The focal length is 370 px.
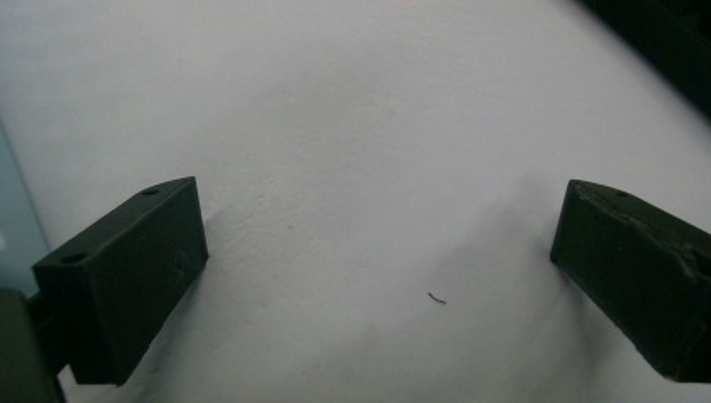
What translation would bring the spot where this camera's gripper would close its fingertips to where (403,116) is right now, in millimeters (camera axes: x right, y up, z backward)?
(10, 22, -7)

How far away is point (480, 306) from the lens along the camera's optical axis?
91mm

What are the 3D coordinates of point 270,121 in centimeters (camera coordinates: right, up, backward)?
(-2.6, 2.5, -11.2)

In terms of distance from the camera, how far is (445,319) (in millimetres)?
90

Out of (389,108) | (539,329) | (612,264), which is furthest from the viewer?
(389,108)

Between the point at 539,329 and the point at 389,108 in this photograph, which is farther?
the point at 389,108

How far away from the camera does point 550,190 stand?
10.6 centimetres

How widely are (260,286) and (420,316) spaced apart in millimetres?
41

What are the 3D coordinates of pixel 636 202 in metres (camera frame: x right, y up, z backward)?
(0.056, 0.000, -0.072)

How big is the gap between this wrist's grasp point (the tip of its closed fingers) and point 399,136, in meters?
0.018

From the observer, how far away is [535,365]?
0.283ft

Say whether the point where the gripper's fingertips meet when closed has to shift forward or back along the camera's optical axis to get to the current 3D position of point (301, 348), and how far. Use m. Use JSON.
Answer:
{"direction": "back", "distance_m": 0.021}

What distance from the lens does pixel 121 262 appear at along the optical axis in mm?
61

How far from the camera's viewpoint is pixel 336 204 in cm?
10.2

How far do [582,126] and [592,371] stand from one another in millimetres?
73

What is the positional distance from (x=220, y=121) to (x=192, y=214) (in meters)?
0.041

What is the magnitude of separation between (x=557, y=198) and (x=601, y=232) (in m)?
0.035

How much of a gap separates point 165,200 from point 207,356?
0.039m

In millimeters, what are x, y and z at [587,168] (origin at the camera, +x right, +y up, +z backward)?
(70, 10, -109)

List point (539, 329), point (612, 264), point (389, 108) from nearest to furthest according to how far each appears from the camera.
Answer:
point (612, 264) < point (539, 329) < point (389, 108)

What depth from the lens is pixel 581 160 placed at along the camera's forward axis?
0.110 m

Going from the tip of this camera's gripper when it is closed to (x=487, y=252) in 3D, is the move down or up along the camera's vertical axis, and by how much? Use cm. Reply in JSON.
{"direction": "down", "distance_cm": 1.8}

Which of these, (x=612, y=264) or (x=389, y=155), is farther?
(x=389, y=155)

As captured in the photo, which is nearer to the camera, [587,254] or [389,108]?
[587,254]

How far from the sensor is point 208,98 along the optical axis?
4.55 inches

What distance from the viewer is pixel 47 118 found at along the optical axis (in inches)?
4.38

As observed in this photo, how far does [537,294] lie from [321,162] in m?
0.069
